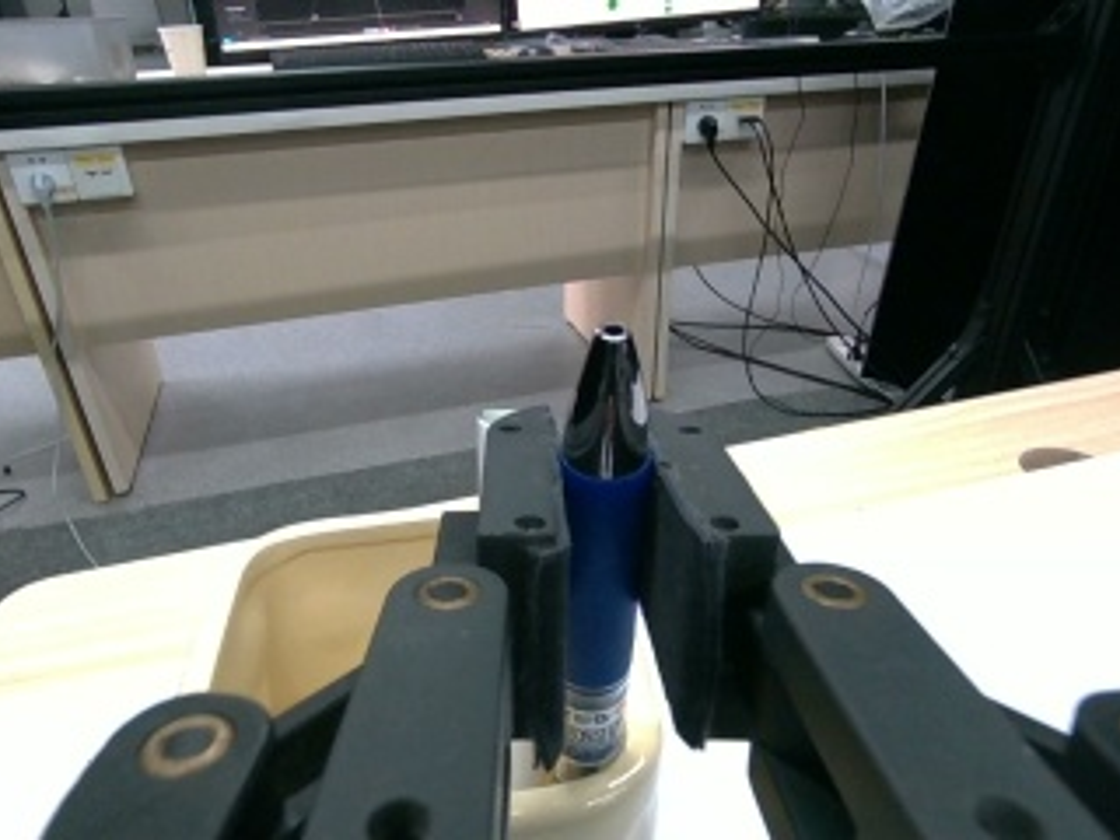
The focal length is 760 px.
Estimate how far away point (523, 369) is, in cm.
203.5
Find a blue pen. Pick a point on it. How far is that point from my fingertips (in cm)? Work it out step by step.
Where the fingertips would meet: pixel (595, 471), depth ≈ 11.4 cm
Blue pen: pixel (607, 526), depth ≈ 9.4 cm
Forward = object depth - fingertip depth = 9.4 - 11.4 = -2.0 cm
Right of the fingertips ≈ 0.0 cm
Down from the fingertips ≈ 0.6 cm
Distance = √(forward² + right² + down²) = √((-2.0)² + 0.0² + 0.6²) = 2.1 cm
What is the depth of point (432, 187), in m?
1.457
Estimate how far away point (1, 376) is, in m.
2.100
